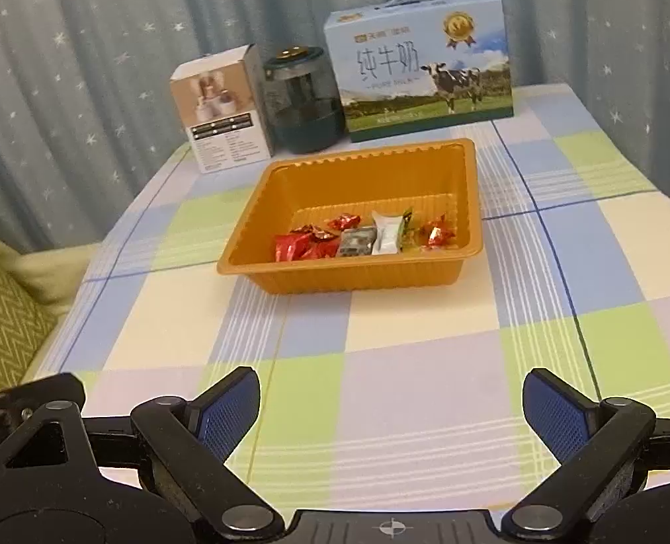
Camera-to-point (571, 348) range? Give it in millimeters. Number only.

397

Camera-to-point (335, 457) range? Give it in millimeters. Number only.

384

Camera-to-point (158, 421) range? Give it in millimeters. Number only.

86

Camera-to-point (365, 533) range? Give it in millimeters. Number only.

55

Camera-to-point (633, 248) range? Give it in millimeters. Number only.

459

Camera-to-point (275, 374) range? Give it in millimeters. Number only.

471

